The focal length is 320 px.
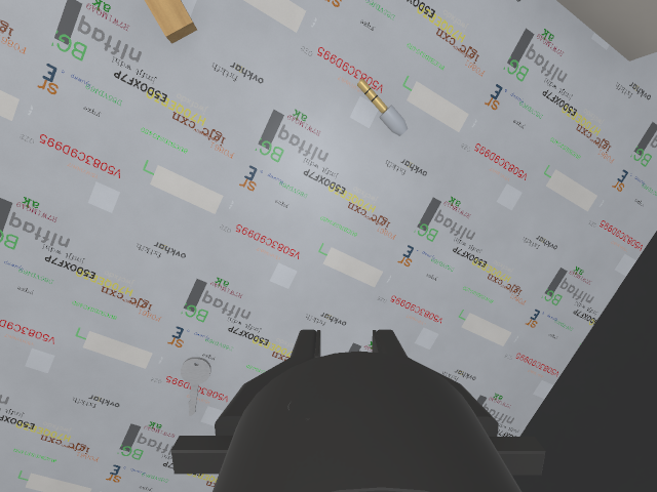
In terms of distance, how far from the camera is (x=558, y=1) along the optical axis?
10.08 inches

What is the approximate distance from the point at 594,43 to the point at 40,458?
1.983 feet

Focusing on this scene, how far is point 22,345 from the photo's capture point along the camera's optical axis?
0.263 m

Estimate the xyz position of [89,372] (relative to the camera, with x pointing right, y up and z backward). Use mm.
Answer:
(-206, -110, -275)

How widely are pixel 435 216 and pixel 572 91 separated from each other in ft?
0.516

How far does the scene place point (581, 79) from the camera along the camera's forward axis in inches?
10.77

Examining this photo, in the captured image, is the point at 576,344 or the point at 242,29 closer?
the point at 242,29

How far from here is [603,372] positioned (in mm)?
1240

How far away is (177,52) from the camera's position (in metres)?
0.232

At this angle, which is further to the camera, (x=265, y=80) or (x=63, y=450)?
(x=63, y=450)

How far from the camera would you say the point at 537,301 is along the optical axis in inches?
12.43

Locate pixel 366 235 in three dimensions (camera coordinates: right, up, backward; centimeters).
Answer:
(3.4, 0.9, -27.9)

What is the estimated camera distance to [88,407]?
0.282m

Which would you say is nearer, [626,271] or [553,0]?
[553,0]

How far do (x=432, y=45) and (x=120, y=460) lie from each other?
456 mm

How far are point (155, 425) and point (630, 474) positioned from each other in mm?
2005

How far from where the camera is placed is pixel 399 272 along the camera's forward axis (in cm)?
29.1
